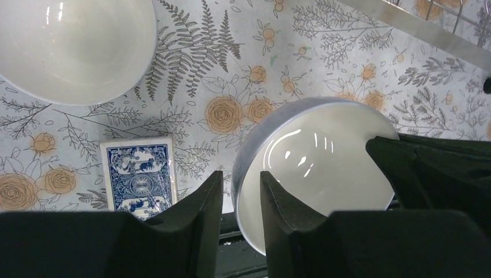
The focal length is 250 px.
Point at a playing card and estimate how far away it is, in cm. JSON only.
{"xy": [137, 158], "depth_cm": 23.7}
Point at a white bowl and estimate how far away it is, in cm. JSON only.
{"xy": [77, 43], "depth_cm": 19.6}
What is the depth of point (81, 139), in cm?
24.0
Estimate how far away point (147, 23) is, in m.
0.174
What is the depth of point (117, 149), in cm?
23.2
